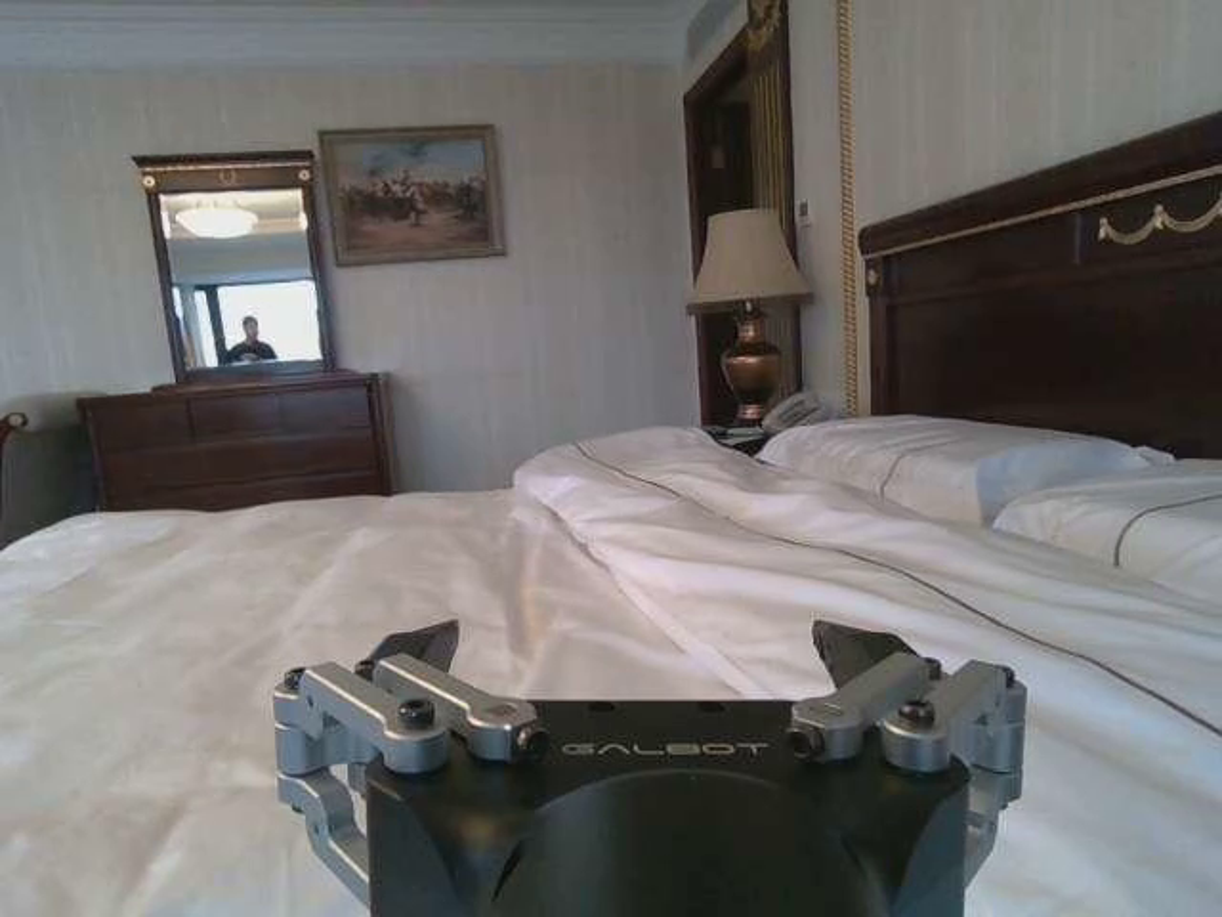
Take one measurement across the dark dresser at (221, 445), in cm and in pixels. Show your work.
Real size ≈ 115.1 cm
Edge pixels: (94, 456), (387, 431)
Size in the image = √((387 − 94)² + (456 − 431)²) = 294 px
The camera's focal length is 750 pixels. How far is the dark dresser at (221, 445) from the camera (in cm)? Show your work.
Depth = focal length × real size ÷ size in the image = 750 × 115.1 ÷ 294 = 293.6 cm
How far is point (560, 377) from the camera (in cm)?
376.1
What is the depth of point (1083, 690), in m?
0.462
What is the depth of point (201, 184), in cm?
330.5
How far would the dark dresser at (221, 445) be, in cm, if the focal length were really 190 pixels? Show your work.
Depth = focal length × real size ÷ size in the image = 190 × 115.1 ÷ 294 = 74.4 cm
